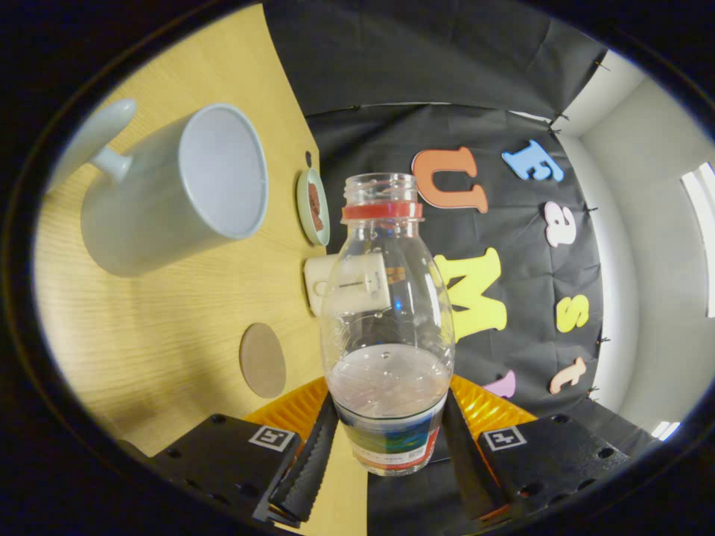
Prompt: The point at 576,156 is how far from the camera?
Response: 1002 mm

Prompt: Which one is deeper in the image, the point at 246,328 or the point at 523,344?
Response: the point at 523,344

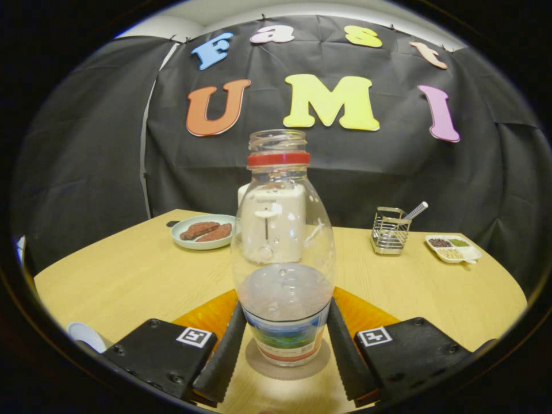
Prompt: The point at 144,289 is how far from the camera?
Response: 252 mm

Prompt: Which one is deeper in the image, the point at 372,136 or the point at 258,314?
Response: the point at 372,136

